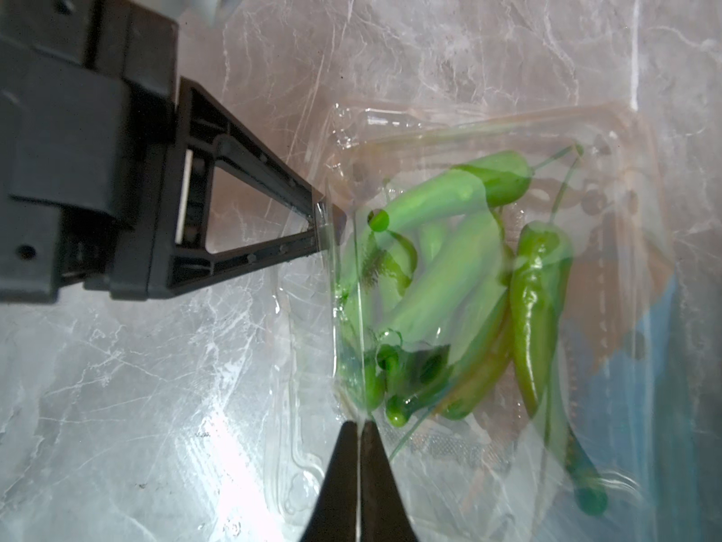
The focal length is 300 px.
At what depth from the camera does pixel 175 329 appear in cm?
17.9

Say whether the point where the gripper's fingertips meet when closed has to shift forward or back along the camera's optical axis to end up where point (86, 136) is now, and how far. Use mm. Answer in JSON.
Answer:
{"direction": "back", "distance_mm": 31}

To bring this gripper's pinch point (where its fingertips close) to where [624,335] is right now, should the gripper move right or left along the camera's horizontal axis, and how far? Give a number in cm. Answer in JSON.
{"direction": "right", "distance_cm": 14.5}

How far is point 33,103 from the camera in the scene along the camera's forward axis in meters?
0.060

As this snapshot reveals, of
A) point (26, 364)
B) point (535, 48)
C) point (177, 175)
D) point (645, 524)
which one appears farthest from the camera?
point (535, 48)

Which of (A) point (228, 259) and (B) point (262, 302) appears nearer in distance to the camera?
(A) point (228, 259)

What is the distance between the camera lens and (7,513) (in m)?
0.163

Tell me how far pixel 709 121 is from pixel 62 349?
0.420m

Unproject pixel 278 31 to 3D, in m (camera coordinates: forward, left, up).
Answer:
(0.219, 0.061, 0.163)

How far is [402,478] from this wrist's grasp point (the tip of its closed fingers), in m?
0.080

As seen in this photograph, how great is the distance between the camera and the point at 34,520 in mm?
162

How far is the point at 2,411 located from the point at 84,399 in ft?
0.157

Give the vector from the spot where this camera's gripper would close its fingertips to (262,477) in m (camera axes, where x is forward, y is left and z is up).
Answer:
(0.066, 0.052, -0.053)

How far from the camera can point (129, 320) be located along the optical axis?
0.594 ft

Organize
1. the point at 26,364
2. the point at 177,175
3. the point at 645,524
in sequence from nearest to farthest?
the point at 177,175, the point at 645,524, the point at 26,364

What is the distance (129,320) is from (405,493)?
0.180 metres

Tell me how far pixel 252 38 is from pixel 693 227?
309 mm

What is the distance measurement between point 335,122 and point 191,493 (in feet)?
0.717

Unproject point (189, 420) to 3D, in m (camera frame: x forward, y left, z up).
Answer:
(0.169, 0.095, -0.077)

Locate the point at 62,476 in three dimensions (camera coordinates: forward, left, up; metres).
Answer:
(0.166, 0.162, -0.104)

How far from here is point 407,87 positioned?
0.673 ft

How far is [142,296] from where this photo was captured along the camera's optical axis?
92 millimetres

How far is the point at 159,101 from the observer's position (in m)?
0.078

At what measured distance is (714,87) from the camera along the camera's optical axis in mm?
197

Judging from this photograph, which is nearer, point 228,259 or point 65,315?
point 228,259

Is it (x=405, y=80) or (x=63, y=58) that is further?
(x=405, y=80)

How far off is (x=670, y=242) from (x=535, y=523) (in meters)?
0.164
